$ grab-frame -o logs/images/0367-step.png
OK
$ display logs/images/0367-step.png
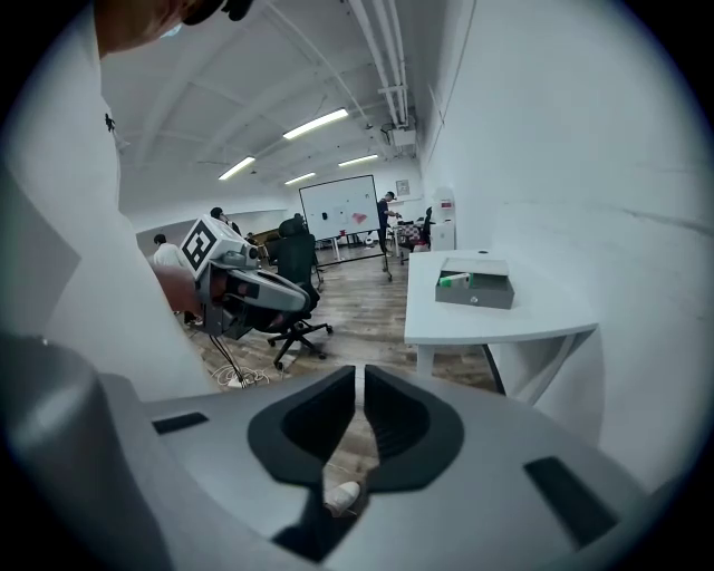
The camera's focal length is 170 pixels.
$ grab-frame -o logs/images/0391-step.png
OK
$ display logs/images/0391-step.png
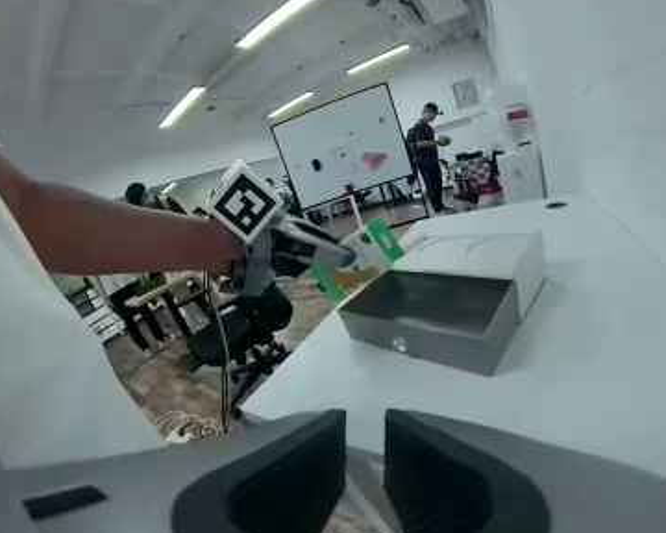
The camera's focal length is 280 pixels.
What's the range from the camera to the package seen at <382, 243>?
0.39 m
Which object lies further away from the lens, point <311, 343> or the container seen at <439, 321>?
point <311, 343>
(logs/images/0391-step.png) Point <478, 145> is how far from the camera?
4.66 m
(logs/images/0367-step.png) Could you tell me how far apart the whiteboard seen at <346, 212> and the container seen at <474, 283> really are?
2.43 m
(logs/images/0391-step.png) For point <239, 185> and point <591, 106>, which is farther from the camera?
point <591, 106>
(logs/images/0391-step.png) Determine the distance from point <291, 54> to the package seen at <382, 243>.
5.31 m
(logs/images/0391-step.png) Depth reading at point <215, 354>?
1.31 m
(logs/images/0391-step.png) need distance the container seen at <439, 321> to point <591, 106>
0.68 m
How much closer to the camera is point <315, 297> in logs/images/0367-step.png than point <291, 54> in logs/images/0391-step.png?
2.73 m
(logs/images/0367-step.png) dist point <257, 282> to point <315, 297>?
1.30 m
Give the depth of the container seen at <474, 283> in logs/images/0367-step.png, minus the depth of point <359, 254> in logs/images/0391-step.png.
0.12 m
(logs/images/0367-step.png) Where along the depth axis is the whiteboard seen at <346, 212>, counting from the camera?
2.57 m
